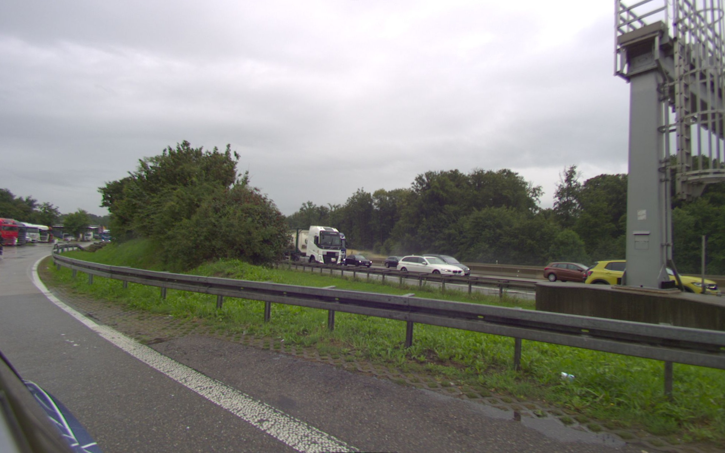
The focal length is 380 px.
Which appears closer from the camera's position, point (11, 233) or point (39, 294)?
point (39, 294)

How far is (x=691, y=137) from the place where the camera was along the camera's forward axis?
299 inches

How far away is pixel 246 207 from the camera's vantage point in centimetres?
1292

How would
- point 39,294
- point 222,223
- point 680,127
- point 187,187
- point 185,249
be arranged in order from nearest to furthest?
point 680,127, point 39,294, point 185,249, point 222,223, point 187,187

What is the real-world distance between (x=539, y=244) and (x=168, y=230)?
245 ft

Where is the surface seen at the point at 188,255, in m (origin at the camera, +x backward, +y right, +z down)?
(-12.12, -5.42, 0.94)

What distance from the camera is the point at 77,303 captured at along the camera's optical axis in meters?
8.25

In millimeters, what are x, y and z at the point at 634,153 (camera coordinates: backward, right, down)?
(-8186, 6024, -1517)

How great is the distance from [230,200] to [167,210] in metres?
2.41

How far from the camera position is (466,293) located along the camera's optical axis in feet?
47.4

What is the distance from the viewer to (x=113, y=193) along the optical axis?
5085cm

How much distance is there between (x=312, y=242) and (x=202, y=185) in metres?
20.4

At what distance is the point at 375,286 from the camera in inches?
720

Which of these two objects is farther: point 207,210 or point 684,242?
point 684,242

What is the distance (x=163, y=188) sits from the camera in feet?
53.7

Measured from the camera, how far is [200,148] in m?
17.7

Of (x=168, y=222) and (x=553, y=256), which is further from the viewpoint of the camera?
(x=553, y=256)

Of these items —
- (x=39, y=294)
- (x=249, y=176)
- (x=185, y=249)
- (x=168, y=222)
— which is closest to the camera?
(x=39, y=294)

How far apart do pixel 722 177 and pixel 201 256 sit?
13311mm

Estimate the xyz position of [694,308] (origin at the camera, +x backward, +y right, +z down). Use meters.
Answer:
(-6.85, 6.14, 1.47)

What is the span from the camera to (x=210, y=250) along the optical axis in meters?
12.5

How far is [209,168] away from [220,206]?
3.56m

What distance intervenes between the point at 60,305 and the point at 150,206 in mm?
9368
